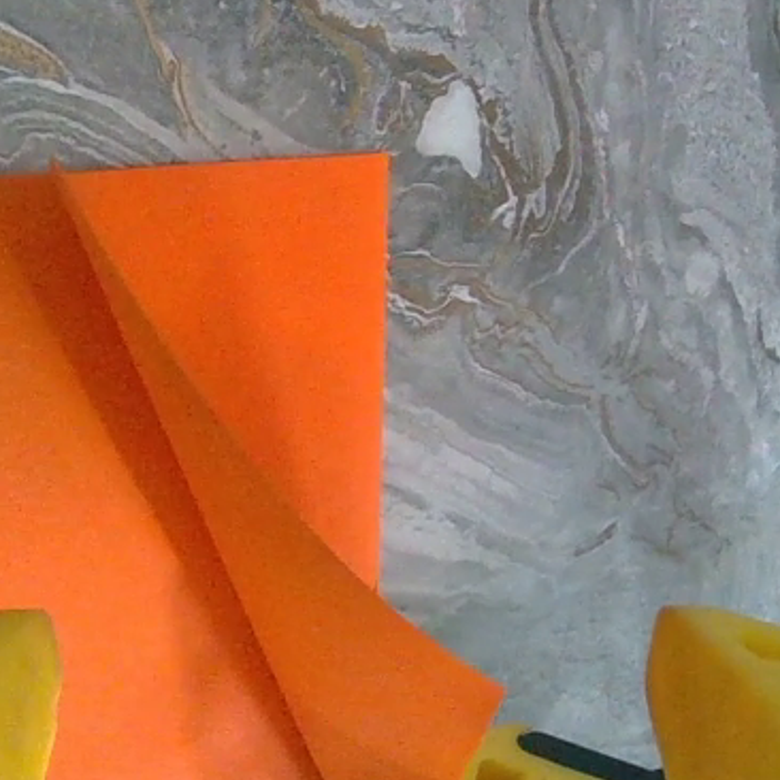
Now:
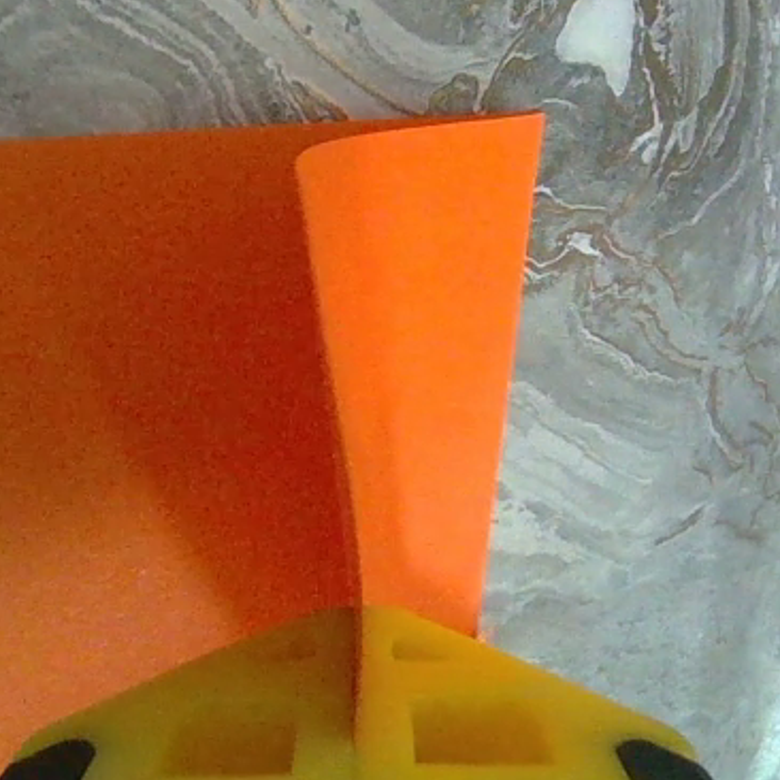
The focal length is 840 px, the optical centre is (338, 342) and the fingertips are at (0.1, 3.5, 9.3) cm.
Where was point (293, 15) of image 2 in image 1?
[211, 137]
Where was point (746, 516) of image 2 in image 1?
[662, 533]
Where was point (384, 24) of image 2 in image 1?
[280, 138]
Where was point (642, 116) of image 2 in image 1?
[497, 191]
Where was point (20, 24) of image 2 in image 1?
[23, 156]
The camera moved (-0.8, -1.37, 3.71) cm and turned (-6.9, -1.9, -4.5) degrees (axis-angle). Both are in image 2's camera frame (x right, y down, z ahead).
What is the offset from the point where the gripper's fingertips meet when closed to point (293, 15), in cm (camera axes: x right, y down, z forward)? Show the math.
Same point in image 1: (211, 137)
Lens distortion: small
Corrected for the turn = (211, 137) rotated by (6.9, 1.9, 4.5) degrees = (256, 19)
Disparity in x = 256 - 293 = -37 px
Pixels from centre = 256 - 338 = -82 px
Depth = (focal length · move right - pixels from centre · move ahead) / disparity = (840 · (-0.8) - (-82) · 3.71) / (-37) = (-672 - (-304.22)) / (-37) = -367.78 / (-37) = 9.9 cm
Right of the camera = (x - centre x) · depth / focal length = (293 - 338) · 9.9 / 840 = -0.5 cm
Down from the camera = (y - centre y) · depth / focal length = (15 - 342) · 9.9 / 840 = -3.9 cm
Offset = (right, down, depth) - fingertips = (-0.5, -3.9, 9.9) - (0.1, 3.5, 9.3) = (-0.6, -7.4, 0.6) cm
Between the fingers? no
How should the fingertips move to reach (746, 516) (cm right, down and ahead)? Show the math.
Same point in image 1: (662, 533)
Lens distortion: small
Corrected for the turn = (662, 533) rotated by (6.9, 1.9, 4.5) degrees = (675, 456)
Disparity in x = 675 - 746 = -71 px
Pixels from centre = 675 - 338 = 337 px
Depth = (focal length · move right - pixels from centre · move ahead) / disparity = (840 · (-0.8) - 337 · 3.71) / (-71) = (-672 - 1250.27) / (-71) = -1922.27 / (-71) = 27.1 cm
Right of the camera ≈ 13.3 cm
Down from the camera ≈ 5.7 cm
Offset = (right, down, depth) - fingertips = (13.3, 5.7, 27.1) - (0.1, 3.5, 9.3) = (13.2, 2.2, 17.8) cm
Between the fingers? no
